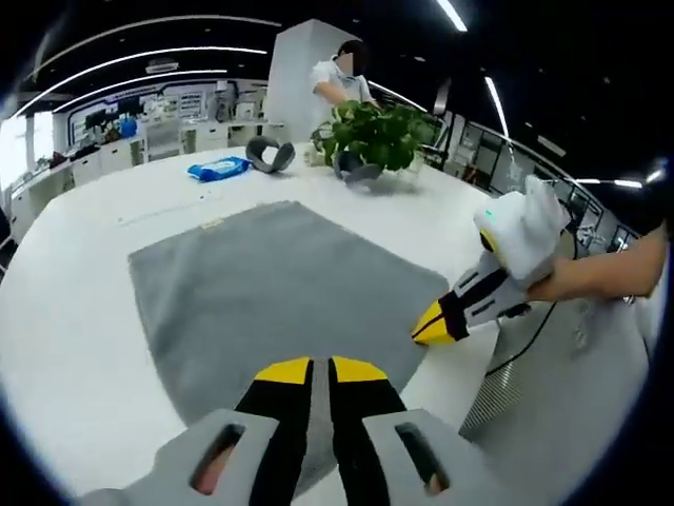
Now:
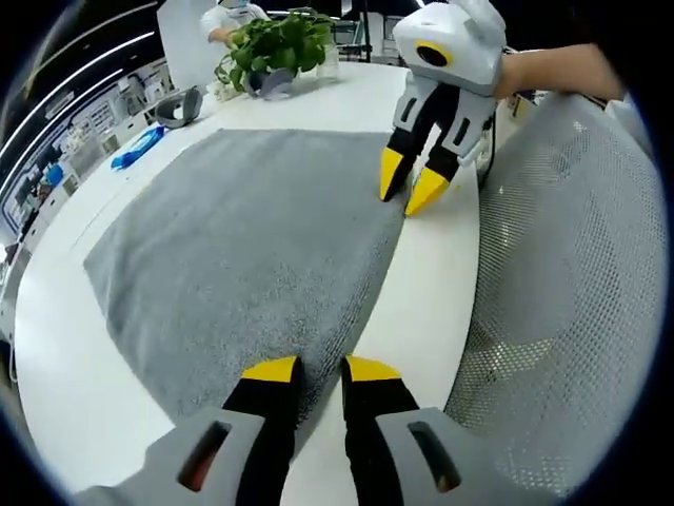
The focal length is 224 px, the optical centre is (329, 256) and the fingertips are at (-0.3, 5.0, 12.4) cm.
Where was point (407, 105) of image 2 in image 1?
[469, 277]
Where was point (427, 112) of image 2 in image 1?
[478, 286]
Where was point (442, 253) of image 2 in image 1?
[444, 388]
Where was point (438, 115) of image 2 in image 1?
[482, 291]
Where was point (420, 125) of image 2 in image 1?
[467, 295]
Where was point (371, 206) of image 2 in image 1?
[405, 342]
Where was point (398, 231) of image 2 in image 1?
[417, 366]
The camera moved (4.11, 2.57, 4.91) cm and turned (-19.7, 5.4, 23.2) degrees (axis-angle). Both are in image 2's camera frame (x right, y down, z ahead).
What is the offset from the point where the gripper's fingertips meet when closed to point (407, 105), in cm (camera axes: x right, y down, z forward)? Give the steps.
Same point in image 1: (469, 277)
Lens distortion: too large to triangulate
Depth ≈ 15.8 cm
Right of the camera ≈ 6.9 cm
Down from the camera ≈ -13.4 cm
From the fingertips = (right, down, depth) − fingertips = (6.9, -13.4, 15.8) − (-0.3, 5.0, 12.4) = (7.2, -18.4, 3.4) cm
If I closed now, would that point be between the fingertips? no
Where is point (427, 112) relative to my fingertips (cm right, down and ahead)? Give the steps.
Same point in image 1: (478, 286)
Lens distortion: too large to triangulate
Depth ≈ 15.5 cm
Right of the camera ≈ 8.7 cm
Down from the camera ≈ -12.8 cm
From the fingertips = (right, down, depth) − fingertips = (8.7, -12.8, 15.5) − (-0.3, 5.0, 12.4) = (9.0, -17.8, 3.1) cm
If I closed now, would that point be between the fingertips? no
